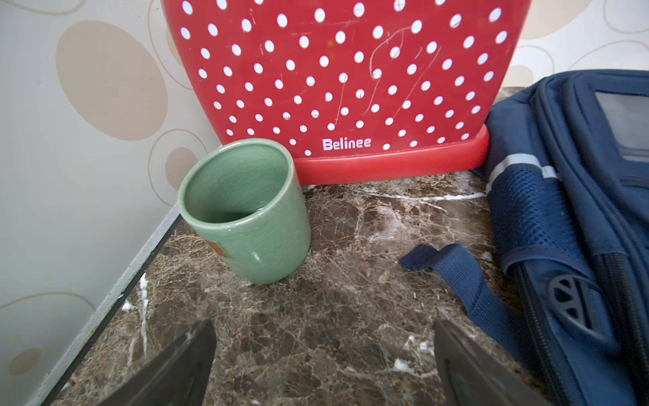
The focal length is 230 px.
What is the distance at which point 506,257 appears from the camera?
155 millimetres

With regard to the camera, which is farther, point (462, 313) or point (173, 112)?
point (173, 112)

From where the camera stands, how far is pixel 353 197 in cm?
23.4

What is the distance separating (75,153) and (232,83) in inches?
6.69

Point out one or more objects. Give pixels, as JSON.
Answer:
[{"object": "green cup", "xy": [245, 210]}]

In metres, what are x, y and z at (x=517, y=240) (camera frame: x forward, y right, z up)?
(0.153, 0.132, -0.024)

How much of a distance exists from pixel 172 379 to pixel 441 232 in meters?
0.200

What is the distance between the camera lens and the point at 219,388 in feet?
0.487

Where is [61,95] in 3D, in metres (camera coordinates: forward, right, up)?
(0.198, -0.229, 0.087)

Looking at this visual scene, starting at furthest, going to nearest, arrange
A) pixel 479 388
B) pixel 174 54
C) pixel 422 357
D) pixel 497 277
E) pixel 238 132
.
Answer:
pixel 174 54 > pixel 238 132 > pixel 497 277 > pixel 422 357 > pixel 479 388

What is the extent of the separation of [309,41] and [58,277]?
287 millimetres

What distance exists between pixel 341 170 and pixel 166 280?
0.185 meters

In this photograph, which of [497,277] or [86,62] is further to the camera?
[86,62]

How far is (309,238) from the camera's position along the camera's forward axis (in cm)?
19.6

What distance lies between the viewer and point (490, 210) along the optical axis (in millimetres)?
196

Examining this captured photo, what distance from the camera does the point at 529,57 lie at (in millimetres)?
330

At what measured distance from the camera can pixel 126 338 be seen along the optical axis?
0.575 ft

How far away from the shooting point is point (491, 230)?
194mm
